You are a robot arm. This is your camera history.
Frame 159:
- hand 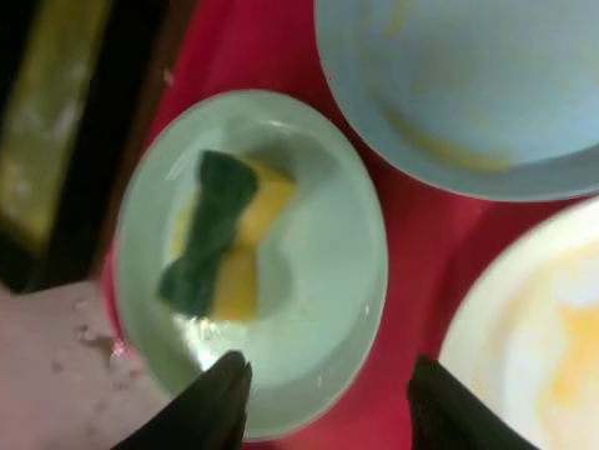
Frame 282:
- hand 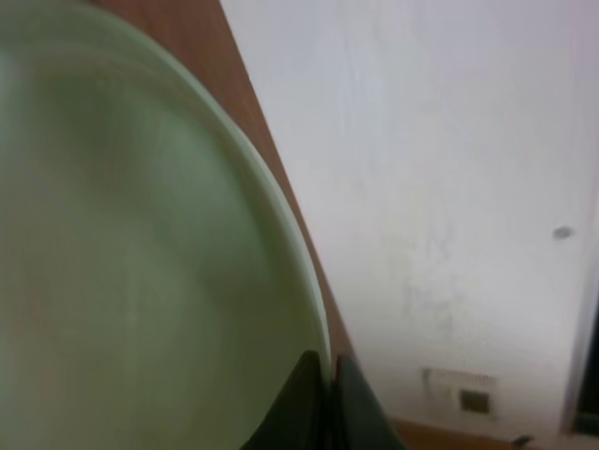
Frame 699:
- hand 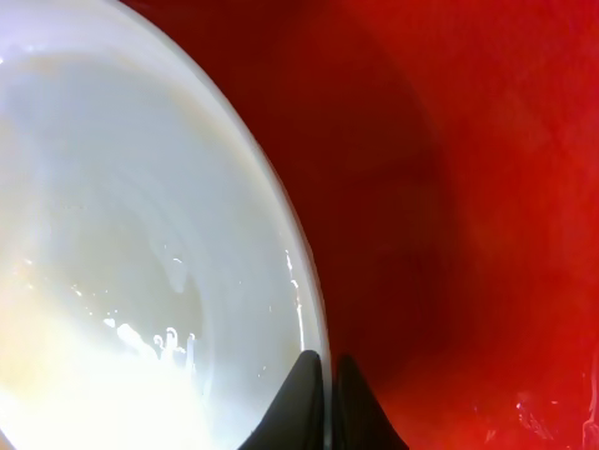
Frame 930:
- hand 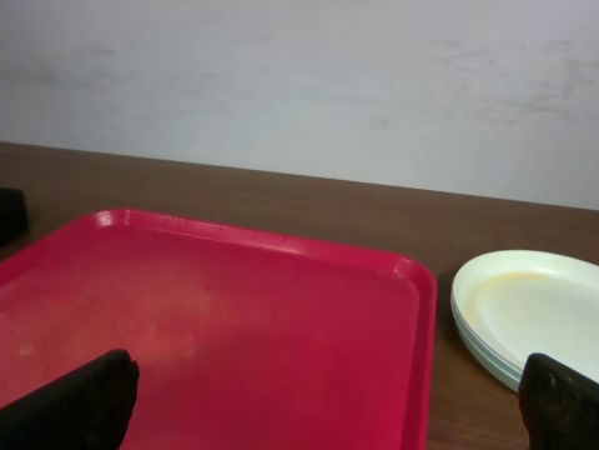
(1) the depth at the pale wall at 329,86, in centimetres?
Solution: 58.2
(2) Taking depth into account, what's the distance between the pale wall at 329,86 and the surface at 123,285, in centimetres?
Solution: 38.0
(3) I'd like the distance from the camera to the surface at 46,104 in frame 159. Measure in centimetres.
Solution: 37.9
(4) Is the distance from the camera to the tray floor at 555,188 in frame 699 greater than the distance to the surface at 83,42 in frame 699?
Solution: no
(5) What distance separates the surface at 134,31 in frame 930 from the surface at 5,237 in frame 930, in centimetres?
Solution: 35.3
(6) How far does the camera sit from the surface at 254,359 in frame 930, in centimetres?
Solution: 32.1
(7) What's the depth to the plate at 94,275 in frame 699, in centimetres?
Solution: 12.8
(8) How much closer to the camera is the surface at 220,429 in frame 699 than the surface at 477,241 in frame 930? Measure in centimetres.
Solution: 35.6
